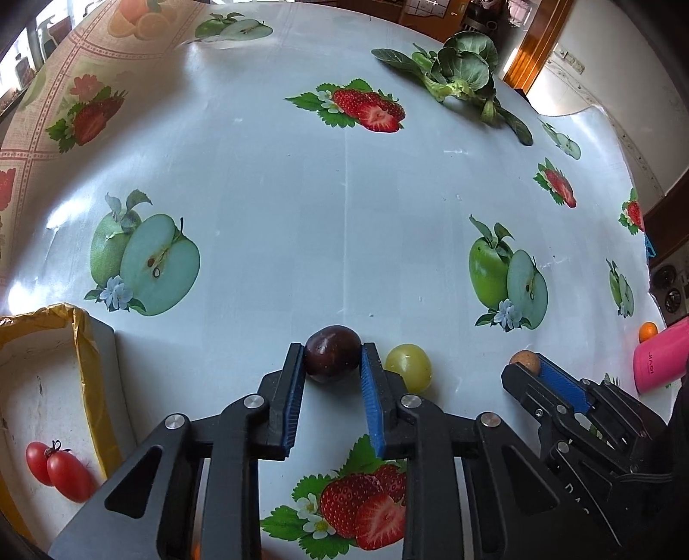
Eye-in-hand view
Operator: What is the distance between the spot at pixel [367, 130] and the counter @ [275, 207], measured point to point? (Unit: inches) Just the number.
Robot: 3.6
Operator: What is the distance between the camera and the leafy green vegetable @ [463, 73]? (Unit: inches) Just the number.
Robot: 7.9
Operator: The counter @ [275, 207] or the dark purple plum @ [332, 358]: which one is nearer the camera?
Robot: dark purple plum
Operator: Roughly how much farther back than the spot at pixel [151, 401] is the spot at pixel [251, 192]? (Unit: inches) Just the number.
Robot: 1.5
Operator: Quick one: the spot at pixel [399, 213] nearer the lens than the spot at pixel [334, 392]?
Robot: nope
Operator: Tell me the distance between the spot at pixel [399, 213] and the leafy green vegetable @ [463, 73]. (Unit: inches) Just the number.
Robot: 9.0
